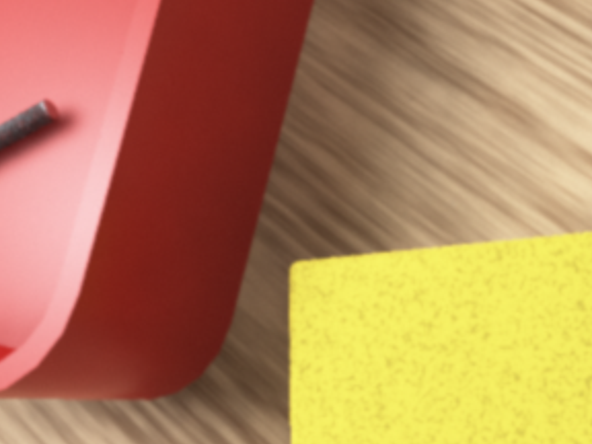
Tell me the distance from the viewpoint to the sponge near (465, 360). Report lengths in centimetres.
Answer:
20.0 cm
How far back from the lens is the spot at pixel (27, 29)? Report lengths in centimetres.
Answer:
33.3 cm
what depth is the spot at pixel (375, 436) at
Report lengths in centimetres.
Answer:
20.6 cm
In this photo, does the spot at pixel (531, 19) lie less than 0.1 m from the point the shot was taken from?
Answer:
no
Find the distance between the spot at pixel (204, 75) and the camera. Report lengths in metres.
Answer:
0.240 m
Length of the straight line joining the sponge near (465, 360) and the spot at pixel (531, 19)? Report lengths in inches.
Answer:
4.5 in
